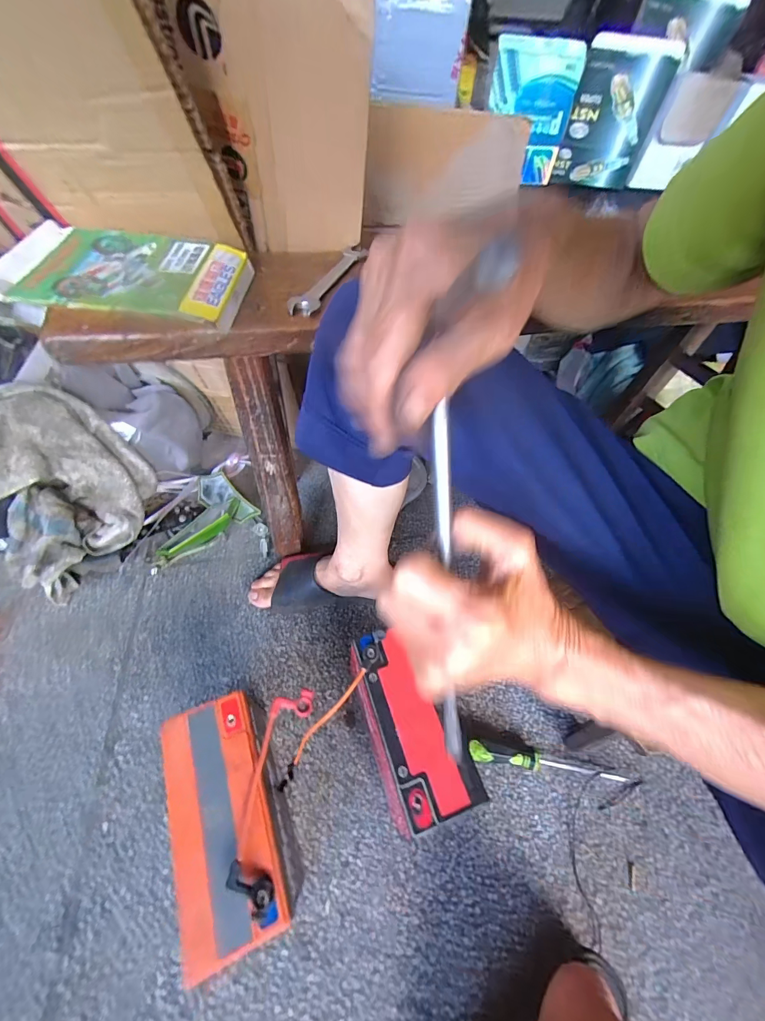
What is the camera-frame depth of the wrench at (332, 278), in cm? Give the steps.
Edges: (291, 316), (366, 250)
True span across the view: about 9.9 cm
Span in the image = sqrt((366 - 291)^2 + (316 - 250)^2) = 100 px
Focal length: about 380 px
Distance = focal length * true span / span in the image = 380 * 9.9 / 100 = 37.6 cm
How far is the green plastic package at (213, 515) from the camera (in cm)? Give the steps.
Edges: (153, 563), (255, 505)
True span across the view: about 19.9 cm
Span in the image = sqrt((255 - 153)^2 + (563 - 505)^2) = 117 px
Distance = focal length * true span / span in the image = 380 * 19.9 / 117 = 64.6 cm
